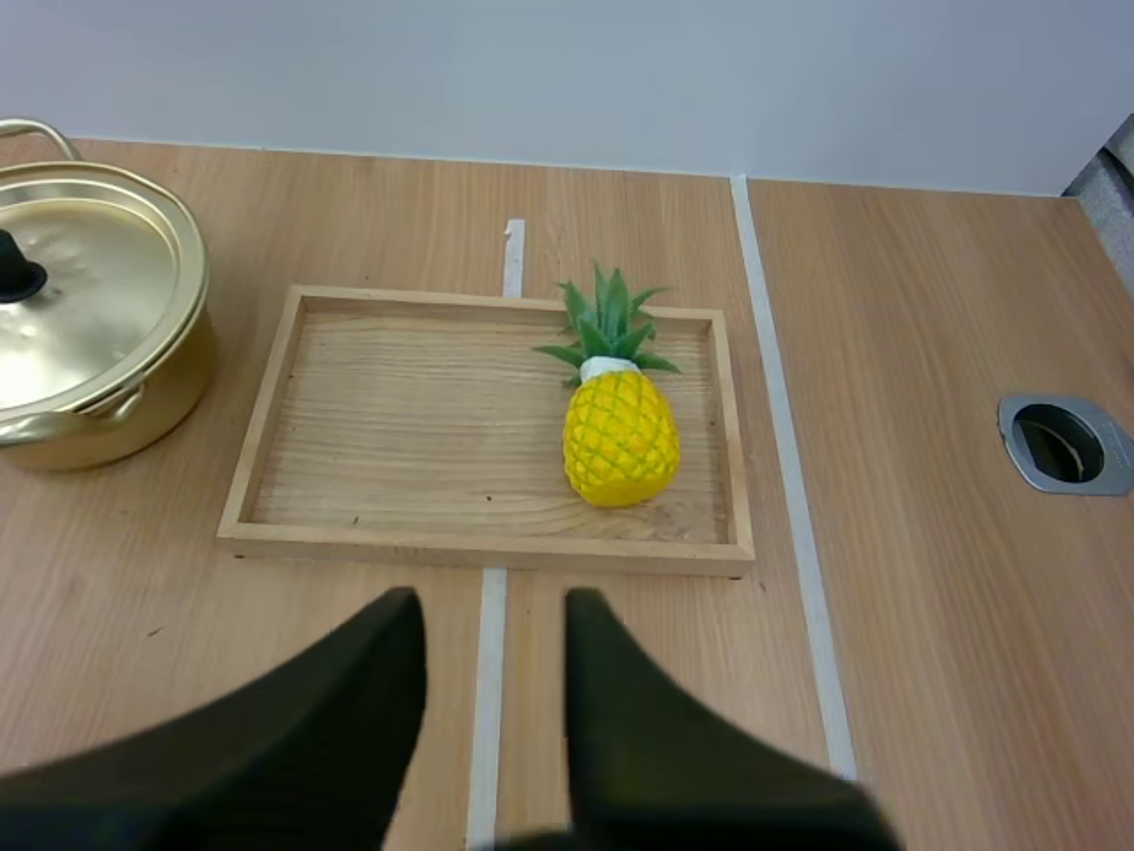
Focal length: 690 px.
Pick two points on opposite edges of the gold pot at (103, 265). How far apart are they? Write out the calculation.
True span ≈ 16.1 cm
Opposite edges: (106, 165), (106, 461)
Span in the image = 461 − 165 = 296 px
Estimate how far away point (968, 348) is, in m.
0.447
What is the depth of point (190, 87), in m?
0.455
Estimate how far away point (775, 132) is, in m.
0.484
